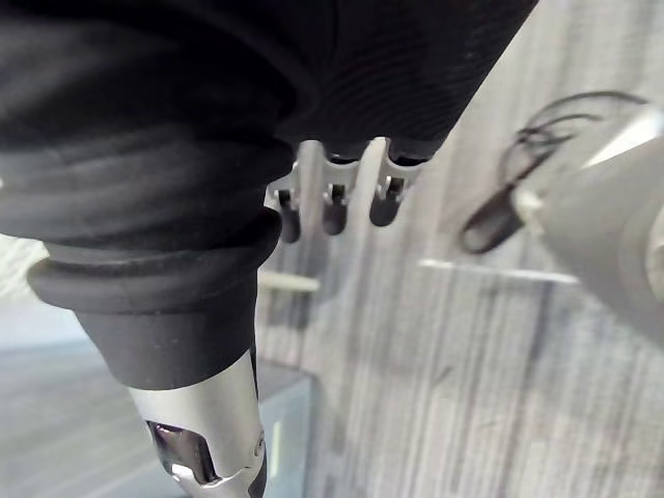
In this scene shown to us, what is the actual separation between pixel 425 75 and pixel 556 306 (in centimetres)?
62.9

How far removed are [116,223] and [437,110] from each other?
3.14 inches

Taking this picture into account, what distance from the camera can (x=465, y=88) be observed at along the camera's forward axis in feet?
0.251

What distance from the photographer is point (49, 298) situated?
0.053 metres

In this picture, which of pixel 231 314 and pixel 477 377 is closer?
pixel 231 314

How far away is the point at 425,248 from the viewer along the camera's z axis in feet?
2.040

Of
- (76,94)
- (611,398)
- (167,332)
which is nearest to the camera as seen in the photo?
(76,94)

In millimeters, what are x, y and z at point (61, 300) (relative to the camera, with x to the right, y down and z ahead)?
(-44, 6, 52)

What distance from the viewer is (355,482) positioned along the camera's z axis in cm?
68.8

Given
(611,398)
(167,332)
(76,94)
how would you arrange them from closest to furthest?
1. (76,94)
2. (167,332)
3. (611,398)

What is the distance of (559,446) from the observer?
56.3 cm

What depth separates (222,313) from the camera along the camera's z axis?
0.211 ft

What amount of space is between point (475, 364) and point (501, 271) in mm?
185

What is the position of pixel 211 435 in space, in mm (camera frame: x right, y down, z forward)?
(-27, 42, 75)

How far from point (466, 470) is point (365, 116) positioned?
0.748 m

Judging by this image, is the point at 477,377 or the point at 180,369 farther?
the point at 477,377

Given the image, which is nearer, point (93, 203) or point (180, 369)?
point (93, 203)

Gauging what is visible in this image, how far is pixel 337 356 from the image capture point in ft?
2.251

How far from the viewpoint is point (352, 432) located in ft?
2.238

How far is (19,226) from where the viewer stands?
4.6cm

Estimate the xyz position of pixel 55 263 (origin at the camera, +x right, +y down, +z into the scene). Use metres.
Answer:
(-0.045, 0.000, 0.052)

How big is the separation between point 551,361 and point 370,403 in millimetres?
348
